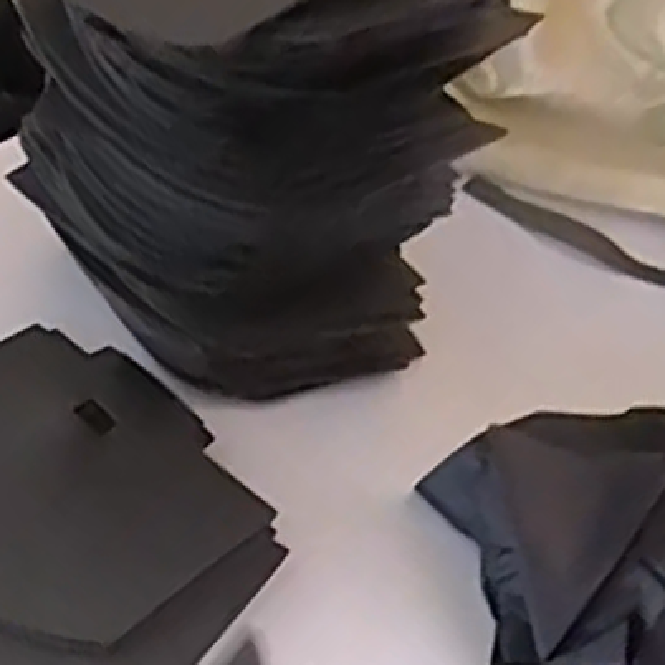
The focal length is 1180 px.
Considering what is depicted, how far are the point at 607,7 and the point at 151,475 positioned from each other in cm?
53.9

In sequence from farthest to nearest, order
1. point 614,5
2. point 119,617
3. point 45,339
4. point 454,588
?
point 614,5
point 45,339
point 454,588
point 119,617

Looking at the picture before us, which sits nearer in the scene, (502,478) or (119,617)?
(119,617)

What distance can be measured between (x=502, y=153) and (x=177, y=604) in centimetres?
50.1

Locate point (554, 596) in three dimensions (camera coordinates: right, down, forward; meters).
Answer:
(0.115, 0.138, 0.622)

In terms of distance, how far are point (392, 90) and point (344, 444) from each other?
8.47 inches

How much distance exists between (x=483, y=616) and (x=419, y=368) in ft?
0.62

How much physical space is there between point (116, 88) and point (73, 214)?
8.6 cm

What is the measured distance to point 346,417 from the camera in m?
0.75

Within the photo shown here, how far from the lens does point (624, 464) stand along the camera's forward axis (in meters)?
0.66

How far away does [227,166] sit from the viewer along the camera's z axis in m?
0.67

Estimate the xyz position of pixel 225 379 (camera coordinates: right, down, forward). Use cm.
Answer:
(-6.7, 3.0, 72.9)

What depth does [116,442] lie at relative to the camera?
69.1 cm

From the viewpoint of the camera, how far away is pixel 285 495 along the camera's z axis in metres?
0.68

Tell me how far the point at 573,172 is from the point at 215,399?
0.37 m

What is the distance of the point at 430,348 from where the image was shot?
31.72 inches

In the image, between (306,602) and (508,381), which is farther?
(508,381)

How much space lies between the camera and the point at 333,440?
2.410 ft

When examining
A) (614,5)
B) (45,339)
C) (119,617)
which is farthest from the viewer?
(614,5)

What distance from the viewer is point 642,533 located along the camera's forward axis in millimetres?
631

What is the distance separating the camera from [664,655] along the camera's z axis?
590 millimetres

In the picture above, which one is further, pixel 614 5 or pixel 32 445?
pixel 614 5

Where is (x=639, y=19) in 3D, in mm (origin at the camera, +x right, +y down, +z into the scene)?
(234, -240, 959)
